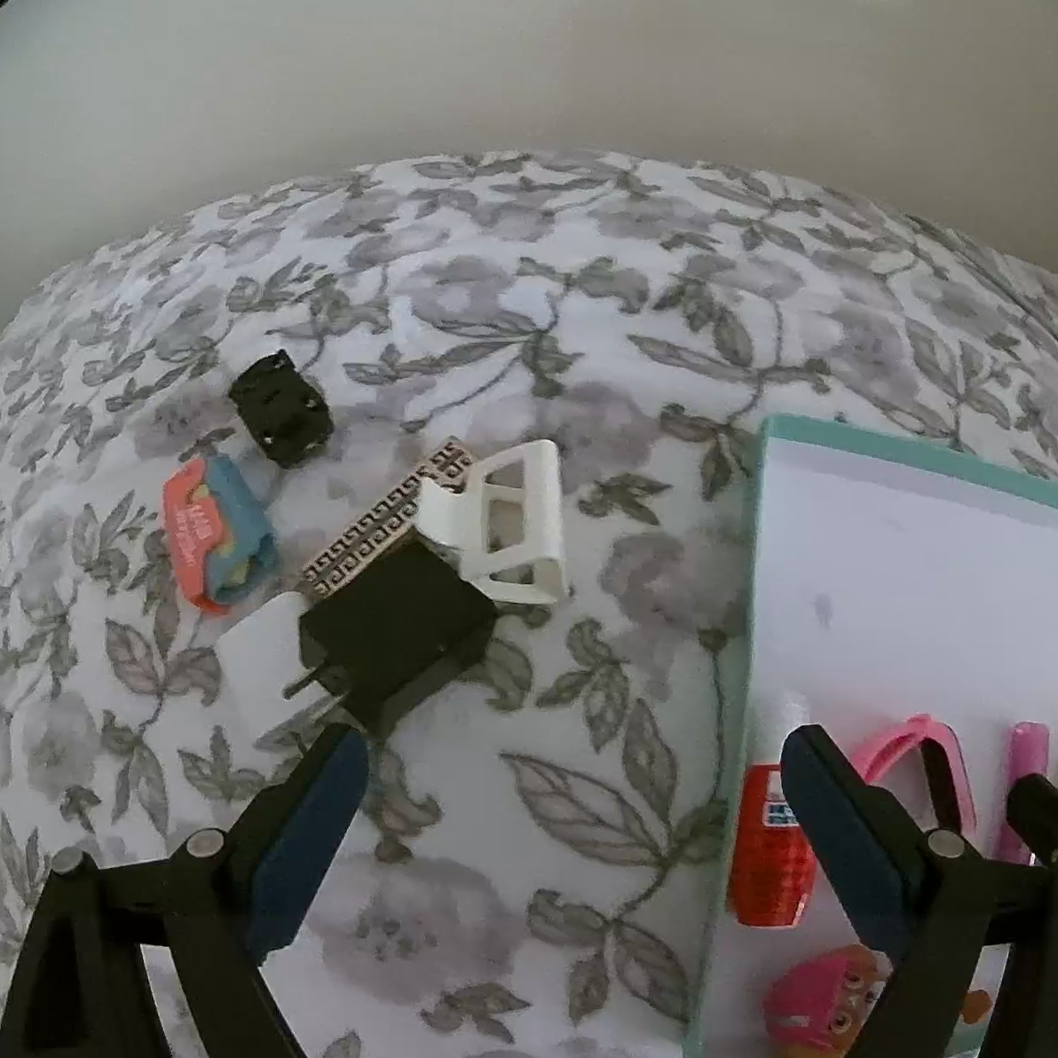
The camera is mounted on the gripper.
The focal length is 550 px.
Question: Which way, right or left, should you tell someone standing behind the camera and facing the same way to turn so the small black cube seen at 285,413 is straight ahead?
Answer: left

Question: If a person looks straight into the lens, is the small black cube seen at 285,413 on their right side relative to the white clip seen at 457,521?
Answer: yes

